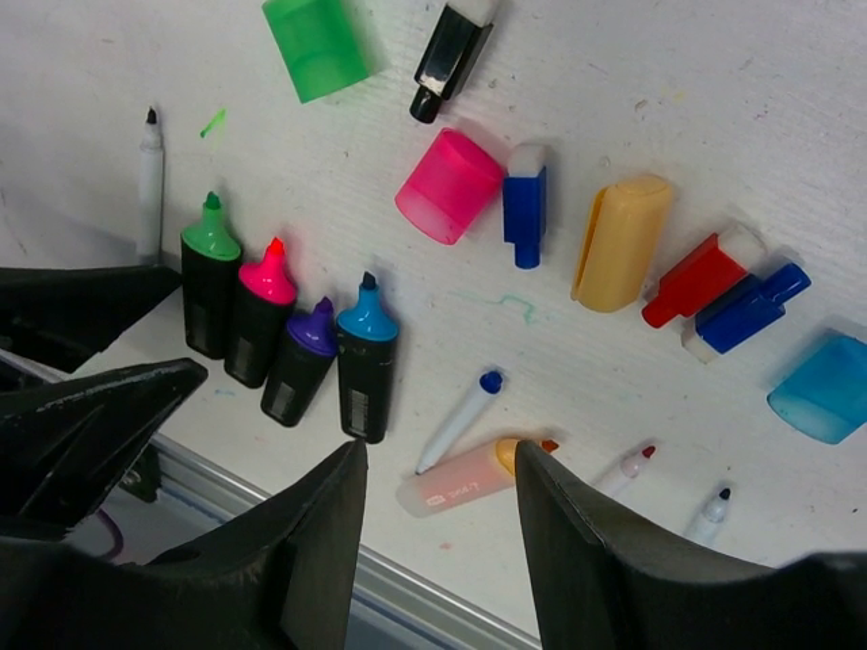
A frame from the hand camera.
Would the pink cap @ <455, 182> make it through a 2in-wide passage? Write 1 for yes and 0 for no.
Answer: 1
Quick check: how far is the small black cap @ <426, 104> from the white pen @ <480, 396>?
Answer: approximately 4.7in
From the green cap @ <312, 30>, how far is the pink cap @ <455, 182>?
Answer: approximately 2.5in
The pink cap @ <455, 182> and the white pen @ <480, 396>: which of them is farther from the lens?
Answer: the white pen
